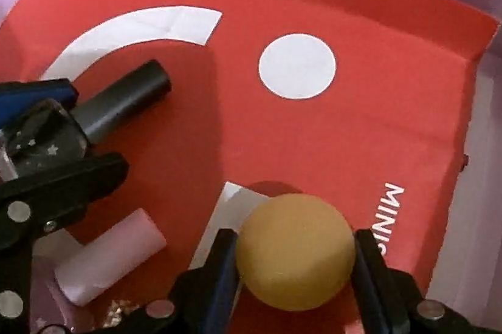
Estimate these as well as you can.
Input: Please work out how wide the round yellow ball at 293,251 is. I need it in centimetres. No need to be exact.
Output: 4 centimetres, roughly.
